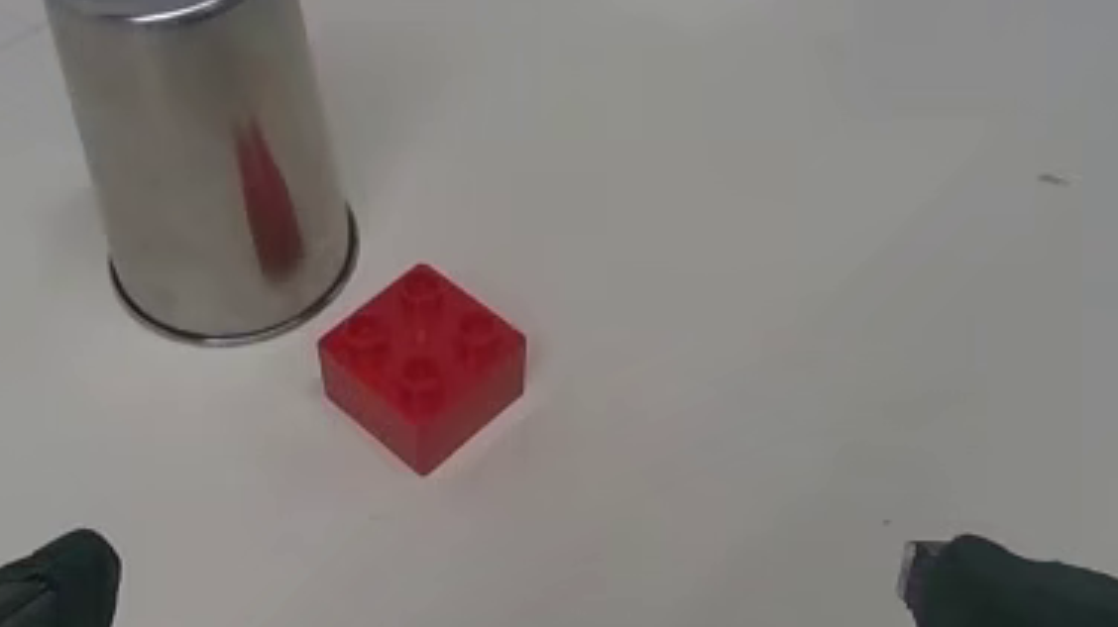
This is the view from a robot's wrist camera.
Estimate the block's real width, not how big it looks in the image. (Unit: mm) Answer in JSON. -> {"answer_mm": 37}
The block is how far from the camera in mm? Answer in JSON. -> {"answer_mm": 238}
